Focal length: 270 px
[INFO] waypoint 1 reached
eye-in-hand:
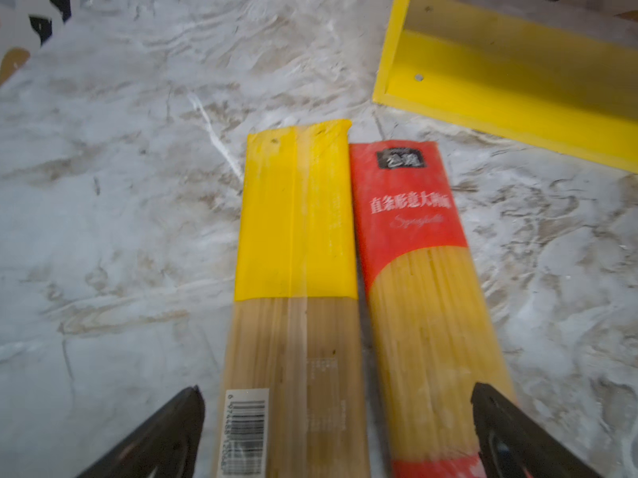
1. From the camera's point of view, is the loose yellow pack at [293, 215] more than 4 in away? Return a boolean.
True
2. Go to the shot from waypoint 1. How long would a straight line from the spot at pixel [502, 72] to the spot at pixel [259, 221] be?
12.5 in.
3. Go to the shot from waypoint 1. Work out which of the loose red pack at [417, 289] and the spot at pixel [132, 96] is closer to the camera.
The loose red pack at [417, 289].
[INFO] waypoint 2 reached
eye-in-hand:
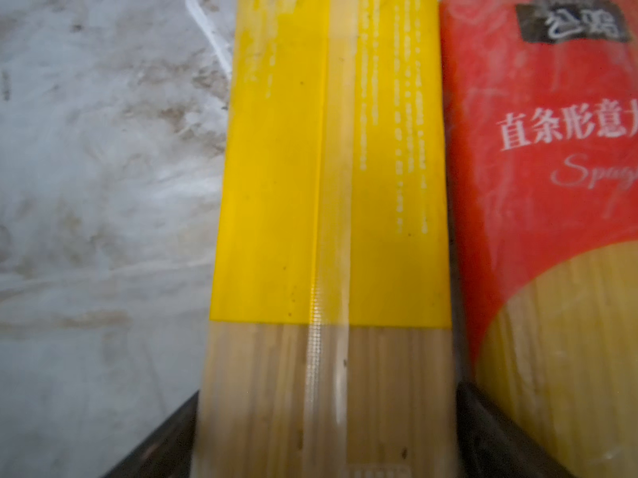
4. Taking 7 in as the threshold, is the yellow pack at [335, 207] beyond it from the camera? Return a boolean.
False
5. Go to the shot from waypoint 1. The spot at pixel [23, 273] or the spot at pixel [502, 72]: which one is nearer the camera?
The spot at pixel [23, 273].
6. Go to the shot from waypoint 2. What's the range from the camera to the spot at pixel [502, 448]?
2.4 in.
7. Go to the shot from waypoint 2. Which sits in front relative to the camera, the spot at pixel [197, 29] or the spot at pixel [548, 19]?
The spot at pixel [548, 19].
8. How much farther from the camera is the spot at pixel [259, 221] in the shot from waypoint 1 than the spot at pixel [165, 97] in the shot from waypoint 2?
2.2 in.
